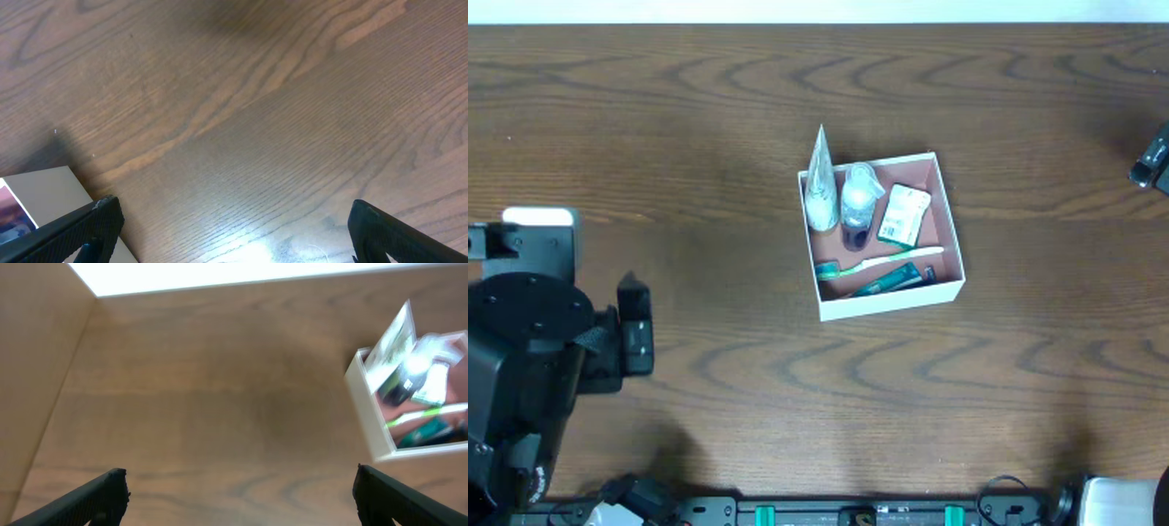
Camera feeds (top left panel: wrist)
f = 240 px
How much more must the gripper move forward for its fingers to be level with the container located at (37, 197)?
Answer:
14.7 centimetres
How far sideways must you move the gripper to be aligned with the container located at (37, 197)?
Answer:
left 23.2 centimetres
